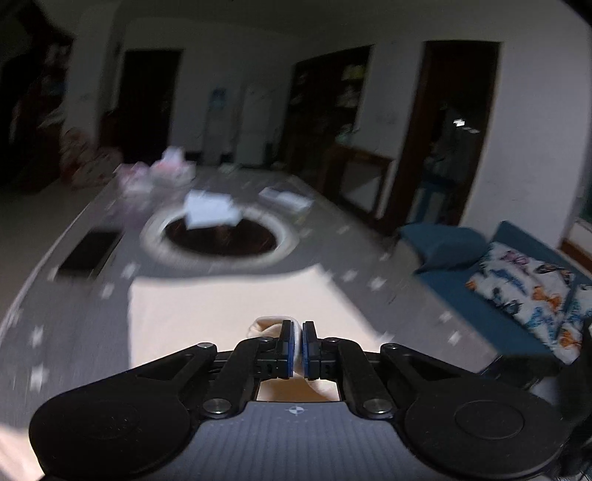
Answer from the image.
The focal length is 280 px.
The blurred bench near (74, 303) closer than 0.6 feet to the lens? No.
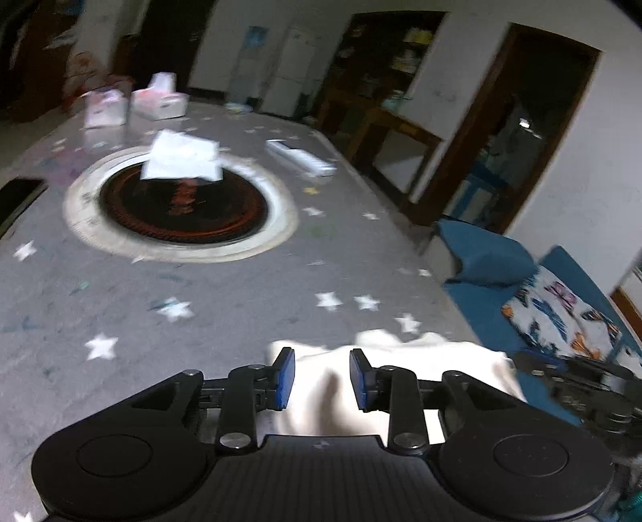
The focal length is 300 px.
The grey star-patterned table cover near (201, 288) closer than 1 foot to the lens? Yes.
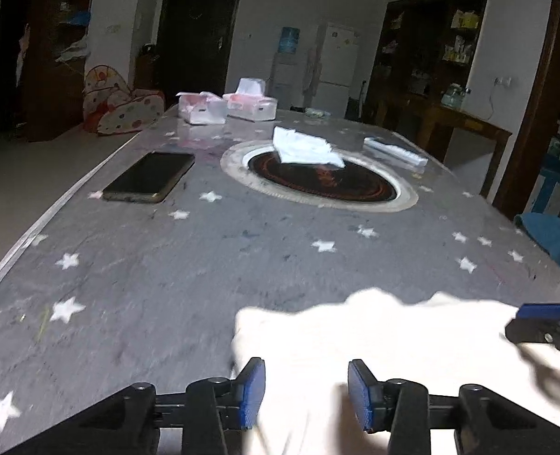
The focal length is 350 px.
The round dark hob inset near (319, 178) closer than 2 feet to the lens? Yes.
